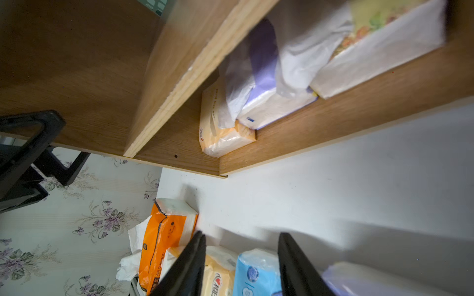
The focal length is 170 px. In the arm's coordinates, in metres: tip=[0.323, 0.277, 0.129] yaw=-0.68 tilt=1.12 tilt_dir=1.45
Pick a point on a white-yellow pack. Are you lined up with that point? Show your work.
White-yellow pack: pixel (380, 51)
Where the gripper would land, going straight down: (326, 234)
Error right in the picture ~ 0.085 m
Error up in the picture ~ 0.122 m
Picture right, in the arm's axes = (cos(yaw), sin(yaw)) = (cos(-0.68), sin(-0.68)) = (0.778, -0.629)
Picture up, in the arm's axes = (-sin(yaw), cos(yaw)) = (0.629, 0.778)
Move = error right * picture right + error up * picture up = 0.085 * (0.778, -0.629) + 0.122 * (0.629, 0.778) = (0.143, 0.041) m
New position = tip + move = (0.323, 0.277) + (0.143, 0.041) = (0.466, 0.318) m
Distance to move = sqrt(0.143**2 + 0.041**2) = 0.149 m
Lined up (within 0.02 m)? 0.149 >= 0.02, so no
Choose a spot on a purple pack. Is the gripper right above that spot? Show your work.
Purple pack: pixel (264, 84)
Where the gripper would land, going straight down: (326, 234)
Error right in the picture ~ -0.004 m
Error up in the picture ~ 0.133 m
Picture right, in the arm's axes = (cos(yaw), sin(yaw)) = (cos(-0.68), sin(-0.68)) = (0.778, -0.629)
Picture up, in the arm's axes = (-sin(yaw), cos(yaw)) = (0.629, 0.778)
Move = error right * picture right + error up * picture up = -0.004 * (0.778, -0.629) + 0.133 * (0.629, 0.778) = (0.081, 0.106) m
New position = tip + move = (0.323, 0.277) + (0.081, 0.106) = (0.404, 0.383) m
Distance to move = sqrt(0.081**2 + 0.106**2) = 0.133 m
Lined up (within 0.02 m)? 0.133 >= 0.02, so no
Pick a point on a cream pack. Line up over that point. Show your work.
Cream pack: pixel (220, 136)
Where the gripper would land, going straight down: (326, 234)
Error right in the picture ~ -0.108 m
Error up in the picture ~ 0.125 m
Picture right, in the arm's axes = (cos(yaw), sin(yaw)) = (cos(-0.68), sin(-0.68)) = (0.778, -0.629)
Picture up, in the arm's axes = (-sin(yaw), cos(yaw)) = (0.629, 0.778)
Move = error right * picture right + error up * picture up = -0.108 * (0.778, -0.629) + 0.125 * (0.629, 0.778) = (-0.005, 0.165) m
New position = tip + move = (0.323, 0.277) + (-0.005, 0.165) = (0.318, 0.442) m
Distance to move = sqrt((-0.005)**2 + 0.165**2) = 0.165 m
Already lined up (within 0.02 m)? 0.165 >= 0.02, so no
